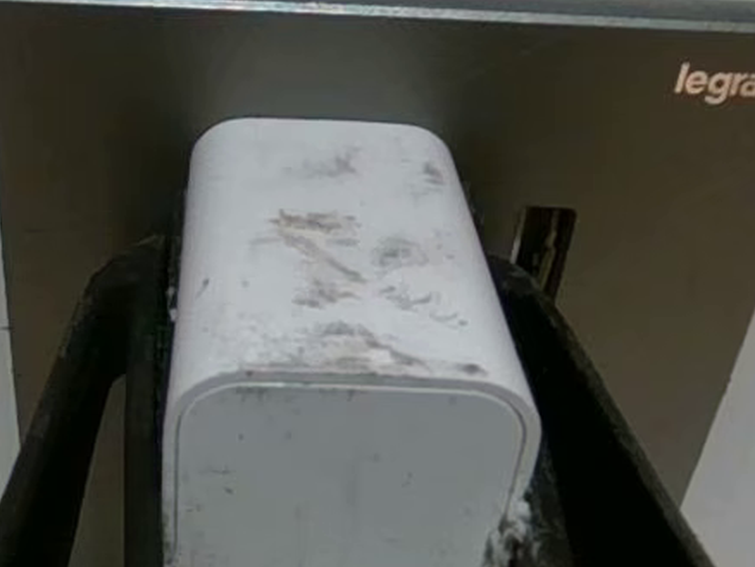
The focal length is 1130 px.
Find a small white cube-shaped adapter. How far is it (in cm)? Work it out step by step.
Position in the image: (336, 423)
Endpoints: (165, 462), (534, 471)
Size in the image = √((534 − 165)² + (471 − 462)²) = 369 px
Actual size ≈ 3.1 cm
Distance = focal length × actual size ÷ size in the image = 1130 × 3.1 ÷ 369 = 9.5 cm
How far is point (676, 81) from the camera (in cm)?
11.6
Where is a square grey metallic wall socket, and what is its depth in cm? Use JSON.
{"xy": [657, 199], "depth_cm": 12.4}
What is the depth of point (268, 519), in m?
0.097
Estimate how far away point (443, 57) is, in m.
0.115
